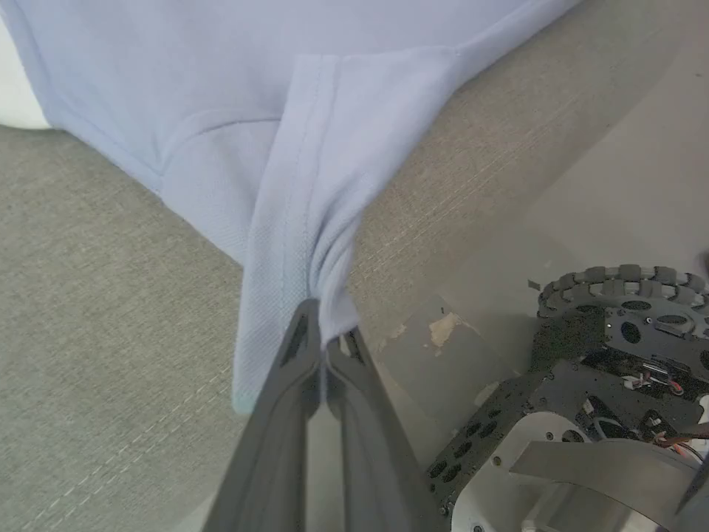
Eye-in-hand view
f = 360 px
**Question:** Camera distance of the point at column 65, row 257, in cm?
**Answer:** It's roughly 14.8 centimeters from the lens.

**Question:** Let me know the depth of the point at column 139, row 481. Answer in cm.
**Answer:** Roughly 14.2 centimeters from the viewpoint.

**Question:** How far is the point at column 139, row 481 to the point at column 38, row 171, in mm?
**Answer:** ~144 millimeters

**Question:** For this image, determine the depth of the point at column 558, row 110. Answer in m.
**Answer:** Roughly 0.288 meters.

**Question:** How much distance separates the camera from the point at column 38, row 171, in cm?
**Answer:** The point at column 38, row 171 sits about 15.3 centimeters away.

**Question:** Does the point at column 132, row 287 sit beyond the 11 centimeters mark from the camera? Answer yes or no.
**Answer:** Yes

